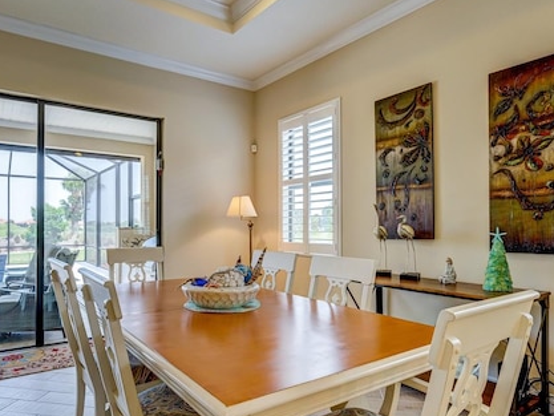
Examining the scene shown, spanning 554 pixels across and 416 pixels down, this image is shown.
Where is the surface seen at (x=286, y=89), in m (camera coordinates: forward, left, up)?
(4.30, -0.08, 1.30)

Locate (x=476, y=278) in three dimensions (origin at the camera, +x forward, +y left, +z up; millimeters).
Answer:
(2695, -1343, -487)

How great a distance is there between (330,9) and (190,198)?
225 centimetres

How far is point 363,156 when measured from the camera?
3.47 meters

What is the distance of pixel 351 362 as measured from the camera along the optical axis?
1092 mm

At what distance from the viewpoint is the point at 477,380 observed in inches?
38.2

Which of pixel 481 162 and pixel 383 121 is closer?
pixel 481 162

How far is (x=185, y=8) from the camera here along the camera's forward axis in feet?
10.6

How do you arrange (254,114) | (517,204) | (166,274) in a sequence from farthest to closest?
(254,114) > (166,274) > (517,204)

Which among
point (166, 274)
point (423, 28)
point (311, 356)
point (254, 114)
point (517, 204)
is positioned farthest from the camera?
point (254, 114)

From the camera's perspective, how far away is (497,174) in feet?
8.52

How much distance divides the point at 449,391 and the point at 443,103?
2.58 metres

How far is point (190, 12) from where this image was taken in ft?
10.7

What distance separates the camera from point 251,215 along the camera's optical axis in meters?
4.06

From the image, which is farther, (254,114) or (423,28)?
(254,114)

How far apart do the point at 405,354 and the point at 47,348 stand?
334 cm

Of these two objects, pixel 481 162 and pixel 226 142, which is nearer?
pixel 481 162

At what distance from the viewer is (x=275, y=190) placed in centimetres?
435

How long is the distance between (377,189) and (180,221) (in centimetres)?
207

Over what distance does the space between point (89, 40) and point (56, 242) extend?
1.92 m

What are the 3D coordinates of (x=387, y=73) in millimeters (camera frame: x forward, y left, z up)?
(3307, -897, 1106)

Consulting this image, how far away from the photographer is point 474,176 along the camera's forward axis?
2.74 m

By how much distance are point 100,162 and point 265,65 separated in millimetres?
2046
